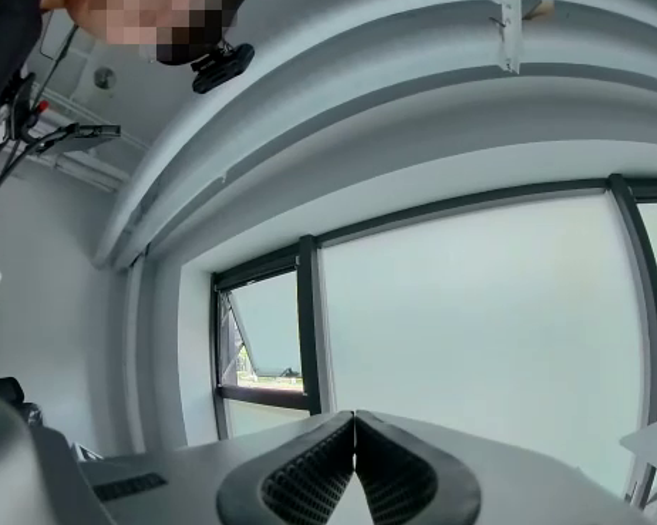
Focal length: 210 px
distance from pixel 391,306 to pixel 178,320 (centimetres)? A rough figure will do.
~136 centimetres
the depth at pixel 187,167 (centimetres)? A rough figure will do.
~92 centimetres
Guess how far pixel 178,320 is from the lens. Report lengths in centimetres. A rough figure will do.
~127 centimetres
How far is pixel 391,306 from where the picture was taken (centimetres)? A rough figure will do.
~95 centimetres
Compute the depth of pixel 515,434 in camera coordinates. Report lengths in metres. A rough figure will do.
~0.51 metres
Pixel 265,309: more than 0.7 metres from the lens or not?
yep
